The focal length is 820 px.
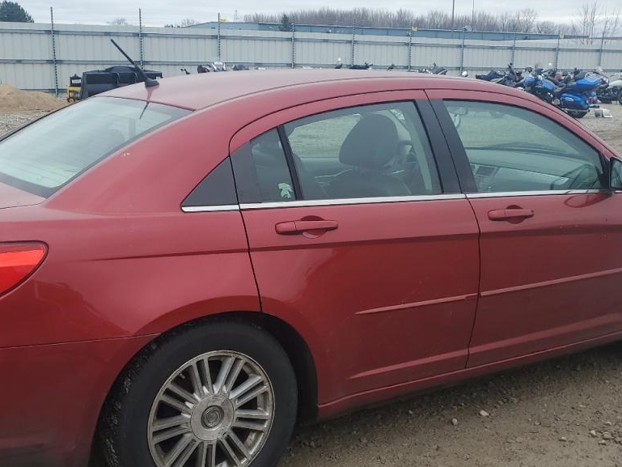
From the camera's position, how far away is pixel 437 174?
3.66 meters

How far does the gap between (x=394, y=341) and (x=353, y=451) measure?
588 mm

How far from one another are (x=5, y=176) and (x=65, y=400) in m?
1.06

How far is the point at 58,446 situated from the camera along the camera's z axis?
277cm

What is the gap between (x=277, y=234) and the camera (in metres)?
3.11

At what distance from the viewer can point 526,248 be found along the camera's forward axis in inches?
150

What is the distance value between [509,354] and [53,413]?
219cm

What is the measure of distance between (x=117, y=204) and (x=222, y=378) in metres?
0.75

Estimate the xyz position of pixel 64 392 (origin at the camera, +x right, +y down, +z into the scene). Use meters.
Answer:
(-0.83, 0.54, 2.71)

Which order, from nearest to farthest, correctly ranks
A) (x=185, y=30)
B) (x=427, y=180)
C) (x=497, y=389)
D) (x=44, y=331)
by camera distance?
(x=44, y=331) → (x=427, y=180) → (x=497, y=389) → (x=185, y=30)

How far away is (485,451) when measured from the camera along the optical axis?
3681 mm

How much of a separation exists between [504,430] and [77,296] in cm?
222

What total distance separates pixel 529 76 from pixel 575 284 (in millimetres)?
24495

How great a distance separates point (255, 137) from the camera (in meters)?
3.23

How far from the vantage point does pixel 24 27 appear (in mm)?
31452

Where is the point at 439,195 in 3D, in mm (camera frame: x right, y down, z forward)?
(562, -164, 3615)

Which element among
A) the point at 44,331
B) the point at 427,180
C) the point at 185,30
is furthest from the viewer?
the point at 185,30

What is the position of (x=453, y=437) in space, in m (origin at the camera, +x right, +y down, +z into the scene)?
(0.67, 0.96, 3.82)

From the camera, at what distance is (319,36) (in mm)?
36279

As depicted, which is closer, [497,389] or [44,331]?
[44,331]

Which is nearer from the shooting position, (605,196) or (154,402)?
(154,402)

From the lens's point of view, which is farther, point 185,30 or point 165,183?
point 185,30

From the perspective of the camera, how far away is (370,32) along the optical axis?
213 feet
